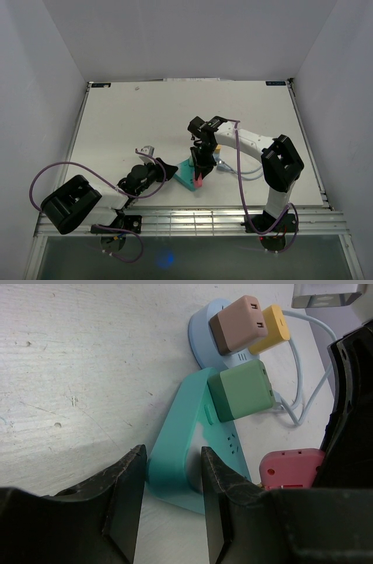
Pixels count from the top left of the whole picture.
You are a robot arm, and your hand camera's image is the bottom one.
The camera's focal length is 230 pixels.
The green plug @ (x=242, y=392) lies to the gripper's right.
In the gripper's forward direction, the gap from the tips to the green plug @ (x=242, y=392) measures 5.6 cm.
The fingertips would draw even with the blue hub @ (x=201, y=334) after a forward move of 14.5 cm.
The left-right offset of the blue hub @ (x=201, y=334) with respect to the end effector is 2.4 cm right.
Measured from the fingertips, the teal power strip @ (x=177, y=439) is 0.9 cm away.
